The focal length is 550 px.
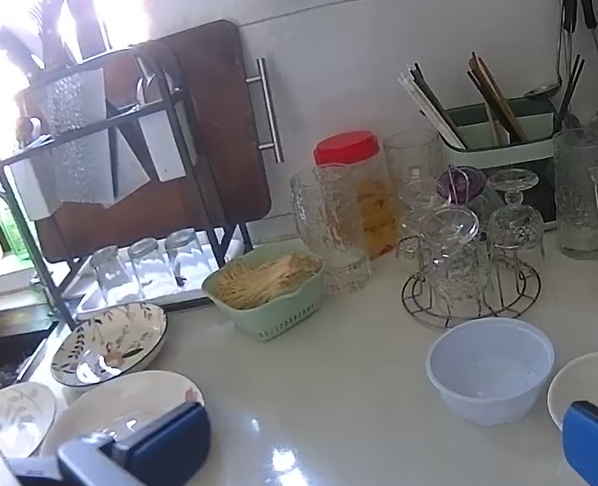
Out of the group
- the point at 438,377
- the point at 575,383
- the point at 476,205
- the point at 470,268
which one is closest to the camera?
the point at 575,383

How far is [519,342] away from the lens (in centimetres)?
49.4

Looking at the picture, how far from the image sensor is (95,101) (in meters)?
0.664

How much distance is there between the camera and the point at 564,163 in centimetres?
60.4

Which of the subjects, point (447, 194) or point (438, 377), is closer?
point (438, 377)

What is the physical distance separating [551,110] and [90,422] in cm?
72.5

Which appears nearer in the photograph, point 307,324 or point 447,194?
point 447,194

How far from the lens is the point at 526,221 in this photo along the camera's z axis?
0.599m

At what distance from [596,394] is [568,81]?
1.507 feet

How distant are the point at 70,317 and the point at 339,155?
1.596ft

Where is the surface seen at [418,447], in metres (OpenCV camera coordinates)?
(0.104, 0.182, 0.456)

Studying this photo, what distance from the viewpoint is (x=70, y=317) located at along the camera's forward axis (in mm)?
816

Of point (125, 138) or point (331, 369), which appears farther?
point (125, 138)

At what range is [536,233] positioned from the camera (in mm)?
600

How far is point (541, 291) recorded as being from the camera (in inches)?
23.72

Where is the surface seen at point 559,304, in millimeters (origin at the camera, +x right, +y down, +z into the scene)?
(296, 69, 572)

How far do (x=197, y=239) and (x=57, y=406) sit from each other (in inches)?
12.78

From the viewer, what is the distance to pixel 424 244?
61.1 centimetres

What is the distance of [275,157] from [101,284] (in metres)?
0.350

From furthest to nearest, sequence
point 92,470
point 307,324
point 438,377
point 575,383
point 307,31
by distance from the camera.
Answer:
point 307,31 > point 307,324 > point 438,377 > point 575,383 > point 92,470

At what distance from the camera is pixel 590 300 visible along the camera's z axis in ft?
1.836

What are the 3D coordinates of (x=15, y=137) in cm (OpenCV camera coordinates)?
(-40.7, -15.1, 69.6)

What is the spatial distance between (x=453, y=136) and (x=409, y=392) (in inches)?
13.56
